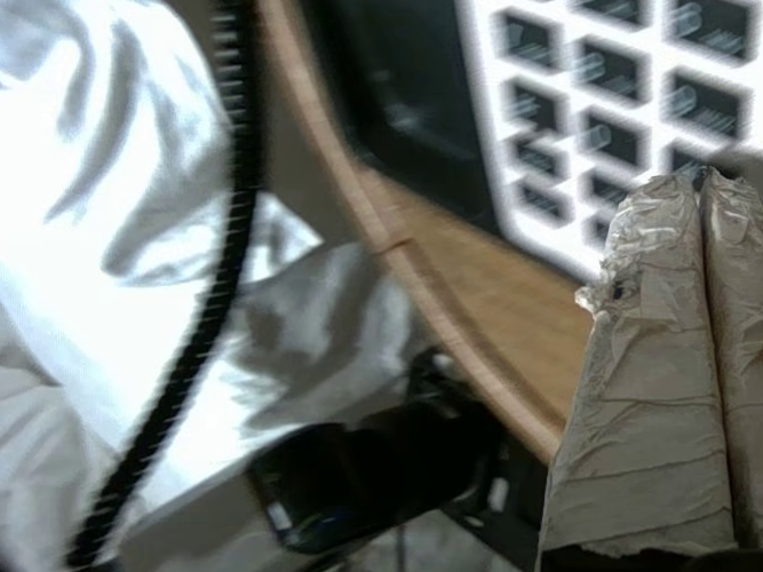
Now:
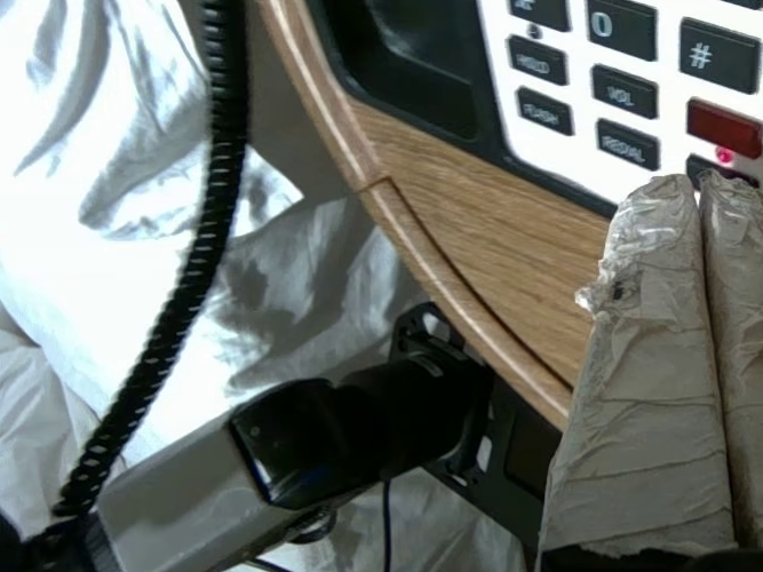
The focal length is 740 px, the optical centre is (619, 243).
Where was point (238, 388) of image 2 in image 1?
[256, 429]
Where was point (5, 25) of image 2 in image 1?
[35, 82]
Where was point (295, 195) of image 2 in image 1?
[312, 240]
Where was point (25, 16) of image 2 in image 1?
[55, 73]
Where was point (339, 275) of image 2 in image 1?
[354, 315]
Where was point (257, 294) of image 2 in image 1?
[275, 336]
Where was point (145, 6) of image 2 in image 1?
[171, 61]
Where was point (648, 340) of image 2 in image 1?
on the gripper
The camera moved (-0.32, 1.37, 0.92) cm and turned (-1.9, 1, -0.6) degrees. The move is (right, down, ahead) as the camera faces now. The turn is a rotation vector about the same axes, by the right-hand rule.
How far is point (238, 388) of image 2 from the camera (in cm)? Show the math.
Same point in image 1: (256, 429)
Lens distortion: small
Corrected for the turn = (256, 429) rotated by (1.9, -1, 0.6) degrees = (241, 401)
Shift in y = 401 - 388 = 13 px
Pixels from centre = 401 - 243 = 158 px
Depth = (focal length · move down - pixels from centre · move ahead) / shift = (740 · 1.37 - 158 · 0.92) / 13 = (1013.8 - 145.36) / 13 = 868.44 / 13 = 66.8 cm
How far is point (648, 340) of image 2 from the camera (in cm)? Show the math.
Same point in image 1: it moves with the camera, so can't triangulate
Depth by eye ≈ 9.2 cm
